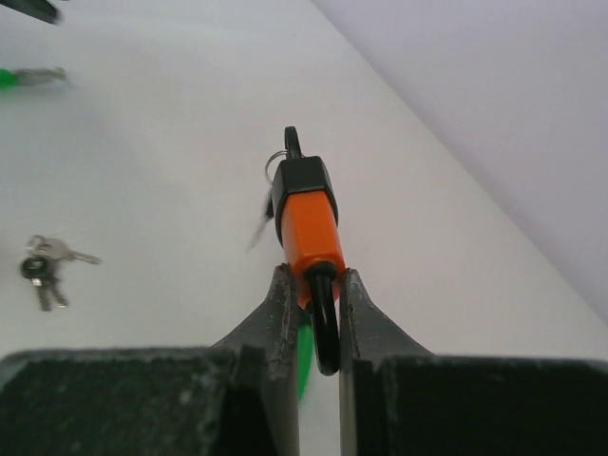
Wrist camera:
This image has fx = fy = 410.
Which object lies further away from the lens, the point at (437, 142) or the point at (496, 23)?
the point at (437, 142)
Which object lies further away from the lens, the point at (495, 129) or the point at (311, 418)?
the point at (495, 129)
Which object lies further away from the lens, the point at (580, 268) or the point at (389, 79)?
the point at (389, 79)
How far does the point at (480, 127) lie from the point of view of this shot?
approx. 22.4 in
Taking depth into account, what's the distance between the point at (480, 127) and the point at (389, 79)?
approx. 6.3 in
